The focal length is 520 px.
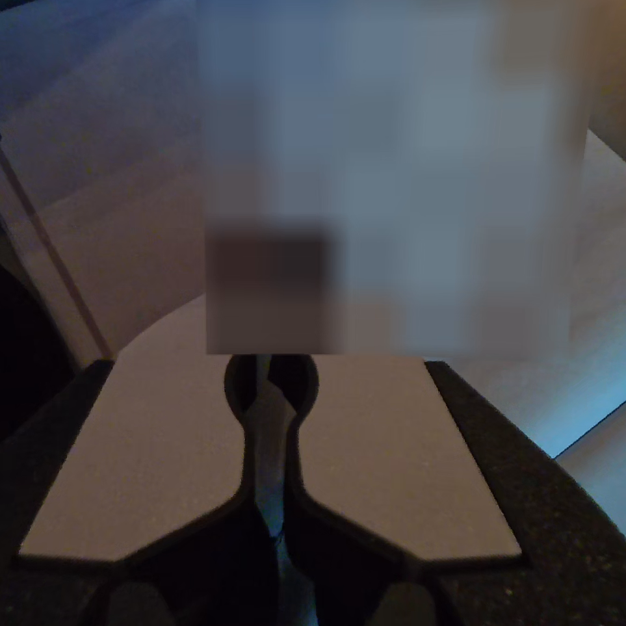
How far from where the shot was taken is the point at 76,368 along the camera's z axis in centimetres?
13.0

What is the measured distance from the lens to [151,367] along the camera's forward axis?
91mm

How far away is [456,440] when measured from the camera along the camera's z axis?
80mm

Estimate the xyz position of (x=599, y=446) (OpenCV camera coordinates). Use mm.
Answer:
(80, 38, 152)

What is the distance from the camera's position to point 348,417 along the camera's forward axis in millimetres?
84

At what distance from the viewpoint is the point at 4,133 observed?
14.4 centimetres

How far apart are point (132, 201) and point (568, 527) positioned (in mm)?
128

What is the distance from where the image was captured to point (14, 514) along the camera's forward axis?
65 mm

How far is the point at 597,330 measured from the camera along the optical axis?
154 millimetres

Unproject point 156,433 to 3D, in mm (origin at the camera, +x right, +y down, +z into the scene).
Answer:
(-24, 19, 78)

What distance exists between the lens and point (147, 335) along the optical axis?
99mm

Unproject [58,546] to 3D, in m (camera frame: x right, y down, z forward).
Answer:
(-0.032, 0.029, 0.062)

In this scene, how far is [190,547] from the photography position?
0.07 meters
